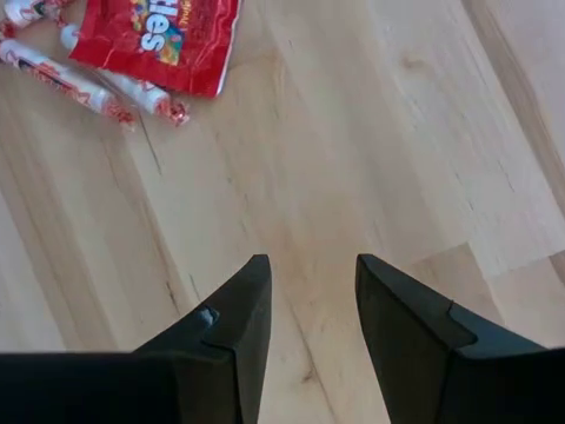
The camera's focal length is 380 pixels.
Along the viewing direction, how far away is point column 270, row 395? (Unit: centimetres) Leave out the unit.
18.3

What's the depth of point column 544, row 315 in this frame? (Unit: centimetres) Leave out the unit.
17.0

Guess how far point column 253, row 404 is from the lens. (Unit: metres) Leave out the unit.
0.077

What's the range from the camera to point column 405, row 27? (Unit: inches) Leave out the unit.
7.1

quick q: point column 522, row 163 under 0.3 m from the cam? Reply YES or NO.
YES.

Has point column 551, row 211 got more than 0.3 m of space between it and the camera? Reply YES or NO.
NO.

